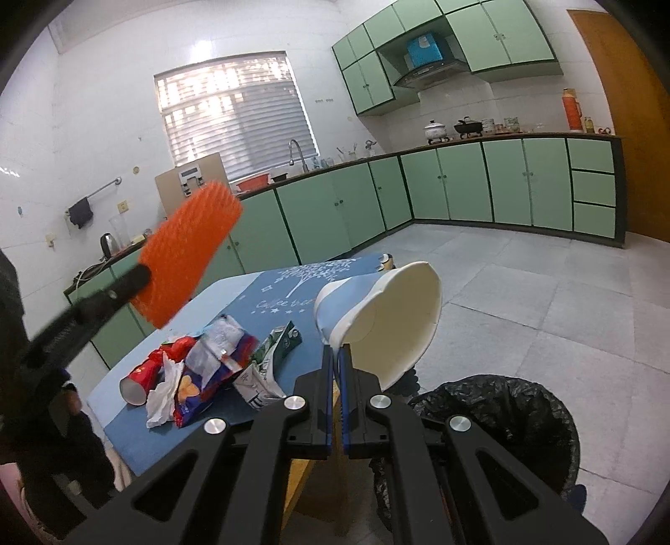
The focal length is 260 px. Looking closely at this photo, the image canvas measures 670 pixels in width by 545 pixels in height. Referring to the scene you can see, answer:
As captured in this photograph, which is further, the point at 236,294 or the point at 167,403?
the point at 236,294

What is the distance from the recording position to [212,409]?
0.26 meters

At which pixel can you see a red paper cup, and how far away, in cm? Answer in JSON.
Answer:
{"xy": [140, 379], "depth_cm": 29.2}

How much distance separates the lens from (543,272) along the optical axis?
3.623 feet

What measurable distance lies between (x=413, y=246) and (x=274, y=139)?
1.68 meters

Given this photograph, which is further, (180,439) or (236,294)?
(236,294)

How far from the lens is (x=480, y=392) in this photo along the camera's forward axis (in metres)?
0.38

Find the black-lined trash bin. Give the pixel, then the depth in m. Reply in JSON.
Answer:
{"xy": [502, 419], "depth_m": 0.344}

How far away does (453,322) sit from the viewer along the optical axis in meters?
1.05

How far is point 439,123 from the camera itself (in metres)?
2.05

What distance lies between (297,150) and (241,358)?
2.52m

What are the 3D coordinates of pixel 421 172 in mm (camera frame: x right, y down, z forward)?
(836, -1100, 2236)

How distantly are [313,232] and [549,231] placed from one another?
6.268ft

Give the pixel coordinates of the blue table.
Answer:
(234, 419)

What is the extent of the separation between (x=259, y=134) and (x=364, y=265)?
225.6 centimetres

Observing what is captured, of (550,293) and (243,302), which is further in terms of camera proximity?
(550,293)

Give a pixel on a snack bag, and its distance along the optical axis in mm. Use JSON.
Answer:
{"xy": [209, 369], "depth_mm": 253}

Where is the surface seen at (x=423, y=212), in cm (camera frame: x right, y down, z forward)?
(90.7, -74.7, 246.1)

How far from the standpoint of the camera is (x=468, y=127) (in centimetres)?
174.0

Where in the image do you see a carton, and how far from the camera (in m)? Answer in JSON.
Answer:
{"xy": [272, 356], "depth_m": 0.281}

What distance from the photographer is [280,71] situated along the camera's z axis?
6.604ft

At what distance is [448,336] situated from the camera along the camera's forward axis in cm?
98.5
